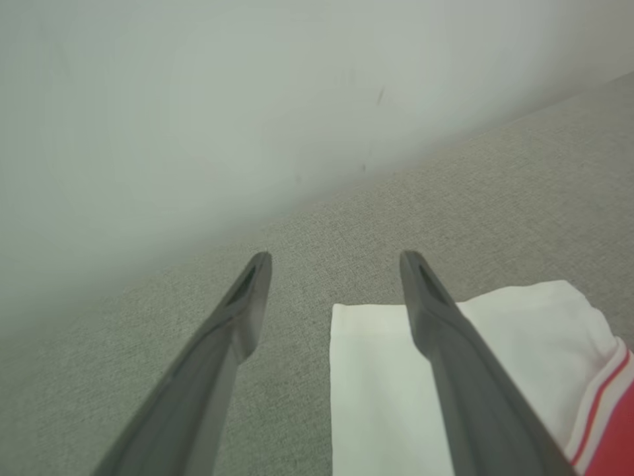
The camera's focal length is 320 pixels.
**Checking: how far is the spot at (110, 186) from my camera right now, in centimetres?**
32.1

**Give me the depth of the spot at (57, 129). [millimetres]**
274

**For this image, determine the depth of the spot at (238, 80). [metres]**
0.312

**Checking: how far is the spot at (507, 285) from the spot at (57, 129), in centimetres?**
37.1

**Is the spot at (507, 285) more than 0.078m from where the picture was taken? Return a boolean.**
true

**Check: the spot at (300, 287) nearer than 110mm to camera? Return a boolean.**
false

